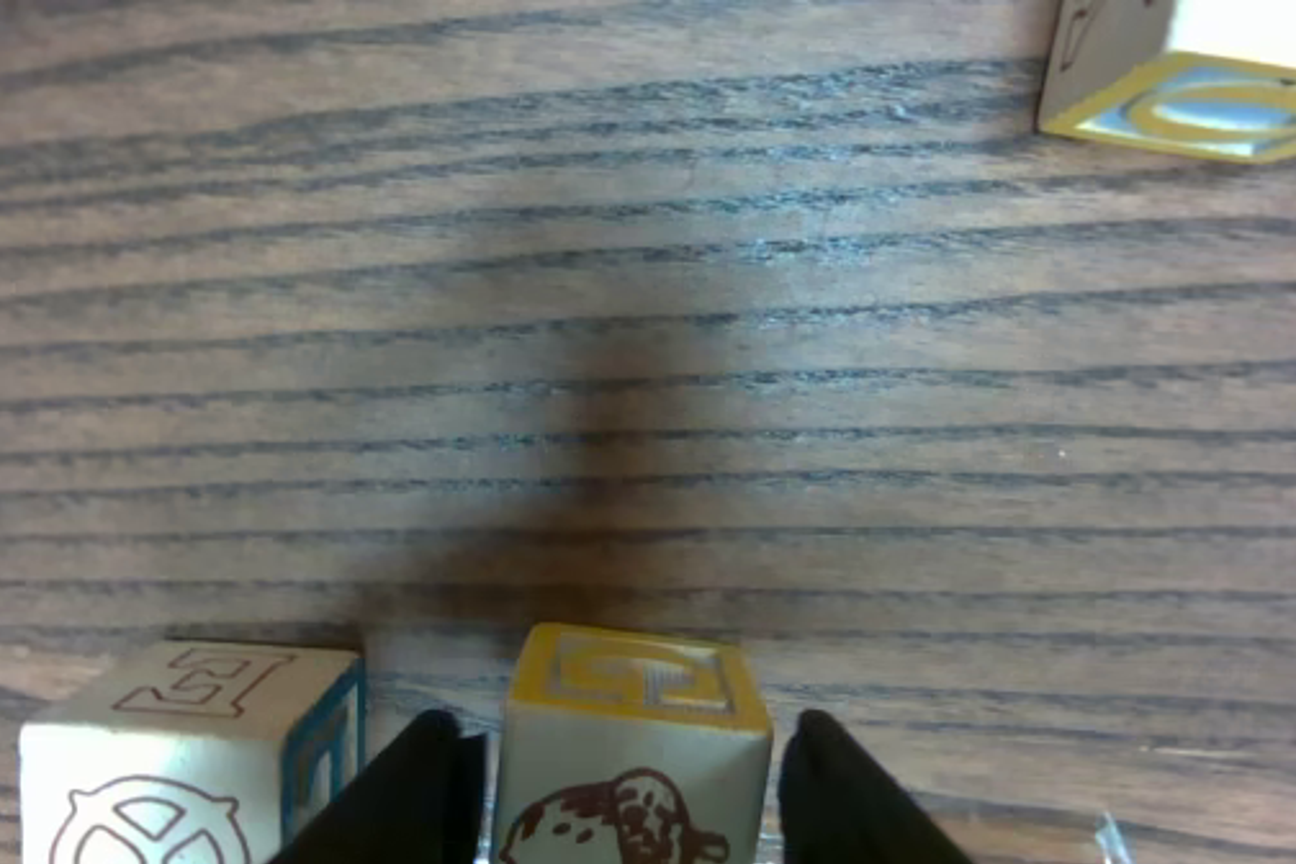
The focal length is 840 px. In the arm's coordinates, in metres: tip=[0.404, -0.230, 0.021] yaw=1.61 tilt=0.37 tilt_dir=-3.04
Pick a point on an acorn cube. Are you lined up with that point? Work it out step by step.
Acorn cube: pixel (633, 819)
Where the gripper would land: (596, 760)
Error right in the picture ≈ 0.005 m
Error up in the picture ≈ -0.002 m
Picture right, in the arm's axes = (cos(yaw), sin(yaw)) = (cos(1.61), sin(1.61)) = (-0.039, 0.999)
Picture up, in the arm's axes = (-sin(yaw), cos(yaw)) = (-0.999, -0.039)
Move = error right × picture right + error up × picture up = 0.005 × (-0.039, 0.999) + (-0.002) × (-0.999, -0.039) = (0.002, 0.005) m
Target = tip + move = (0.404, -0.230) + (0.002, 0.005) = (0.406, -0.225) m
Length of the move = √(0.002² + 0.005²) = 0.005 m
Lined up (within 0.02 m)? 0.005 < 0.02, so yes
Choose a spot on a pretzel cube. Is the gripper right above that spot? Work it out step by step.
Pretzel cube: pixel (165, 803)
Where the gripper would land: (596, 760)
Error right in the picture ≈ -0.047 m
Error up in the picture ≈ -0.005 m
Picture right, in the arm's axes = (cos(yaw), sin(yaw)) = (cos(1.61), sin(1.61)) = (-0.039, 0.999)
Picture up, in the arm's axes = (-sin(yaw), cos(yaw)) = (-0.999, -0.039)
Move = error right × picture right + error up × picture up = -0.047 × (-0.039, 0.999) + (-0.005) × (-0.999, -0.039) = (0.007, -0.047) m
Target = tip + move = (0.404, -0.230) + (0.007, -0.047) = (0.411, -0.277) m
Length of the move = √(0.007² + (-0.047)²) = 0.048 m
Lined up (within 0.02 m)? 0.048 ≥ 0.02, so no
